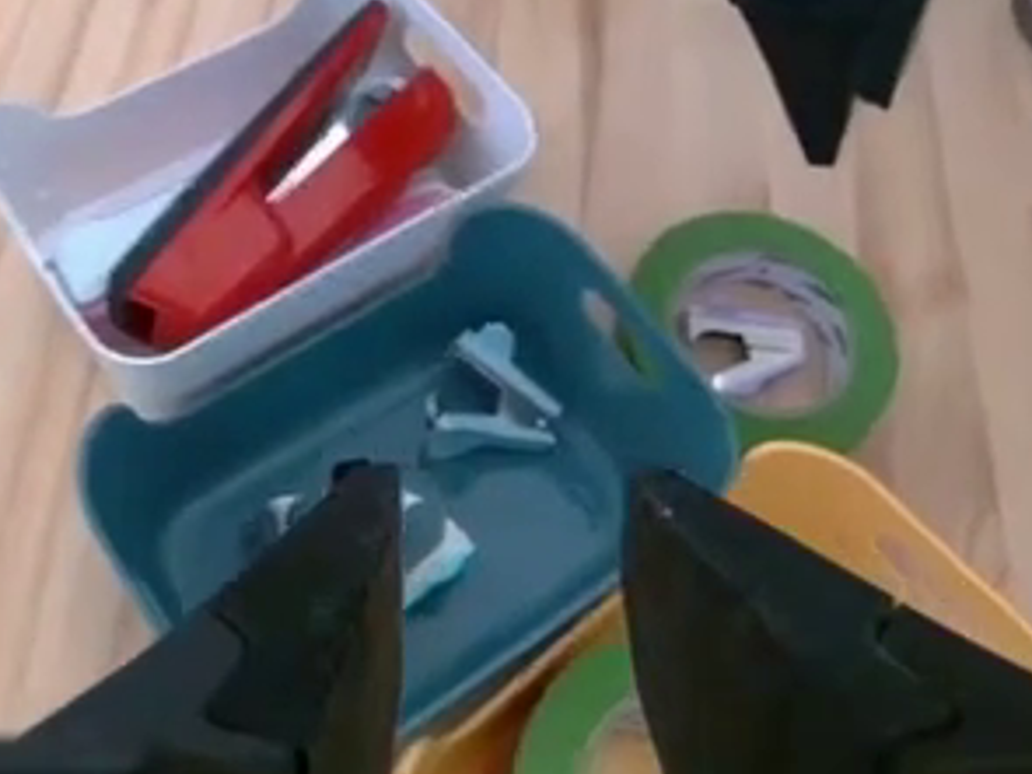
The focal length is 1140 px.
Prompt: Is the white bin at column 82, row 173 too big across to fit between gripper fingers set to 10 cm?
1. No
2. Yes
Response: 2

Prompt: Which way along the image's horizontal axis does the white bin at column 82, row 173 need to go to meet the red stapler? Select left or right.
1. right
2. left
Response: 1

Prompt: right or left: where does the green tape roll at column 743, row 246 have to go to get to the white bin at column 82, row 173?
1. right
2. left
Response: 2

